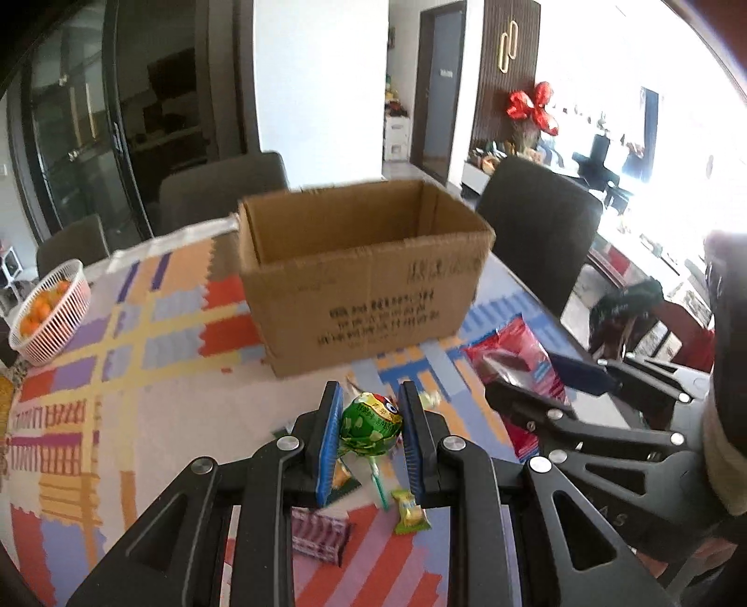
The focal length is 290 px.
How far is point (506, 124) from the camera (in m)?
2.011
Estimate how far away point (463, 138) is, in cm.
216.7
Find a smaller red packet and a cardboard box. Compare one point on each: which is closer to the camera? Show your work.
Smaller red packet: at (509, 353), depth ≈ 15.6 cm
Cardboard box: at (351, 272), depth ≈ 22.6 cm
Compare the depths: 15.6 < 22.6
Closer: smaller red packet
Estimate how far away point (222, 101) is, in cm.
97.7
